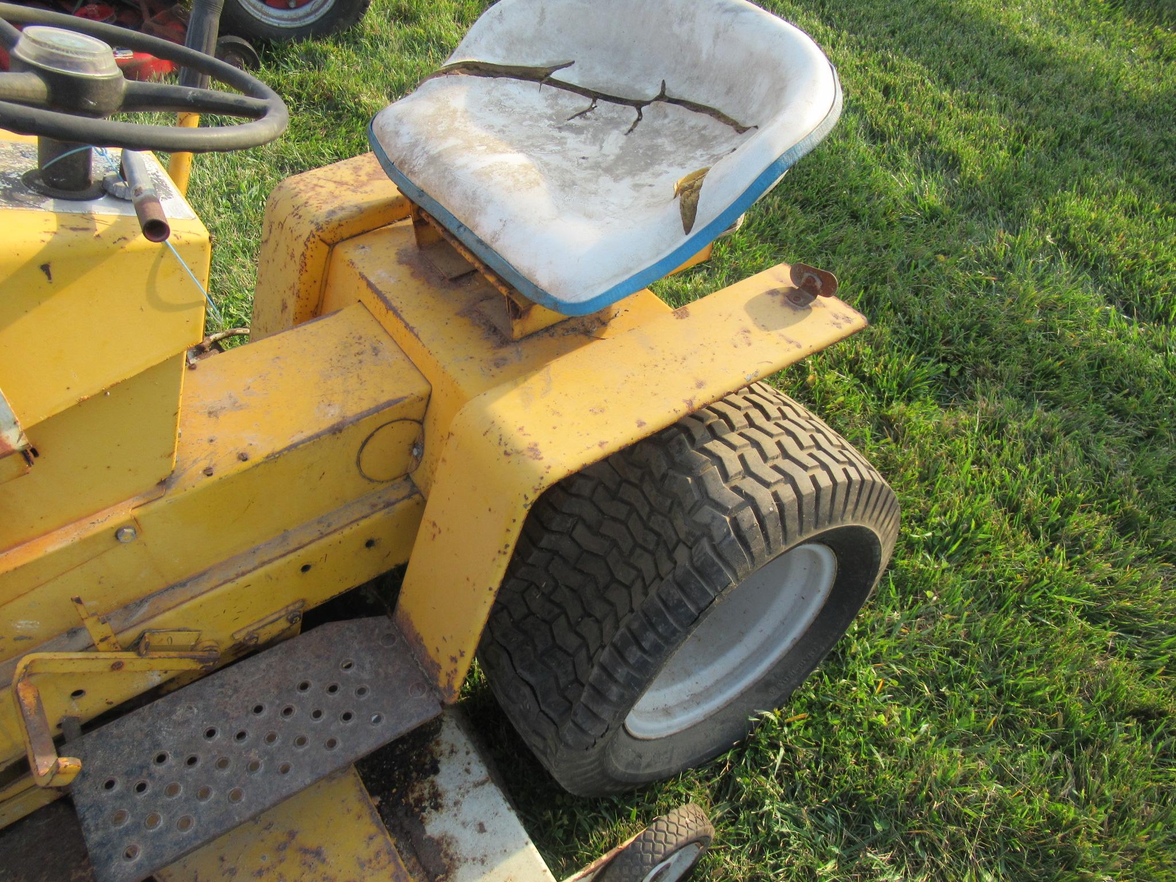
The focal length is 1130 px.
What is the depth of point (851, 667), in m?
1.50
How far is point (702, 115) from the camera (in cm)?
123.4
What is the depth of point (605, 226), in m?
1.08
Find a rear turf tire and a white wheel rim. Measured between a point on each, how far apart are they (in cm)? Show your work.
Rear turf tire: at (681, 588), depth ≈ 109.4 cm
White wheel rim: at (738, 642), depth ≈ 138.5 cm
Difference in the image plane ≈ 14.0 cm
Depth difference = 138.5 - 109.4 = 29.1 cm
Straight-line distance = √(difference in the image plane² + depth difference²) = √(14.0² + 29.1²) = 32.3 cm
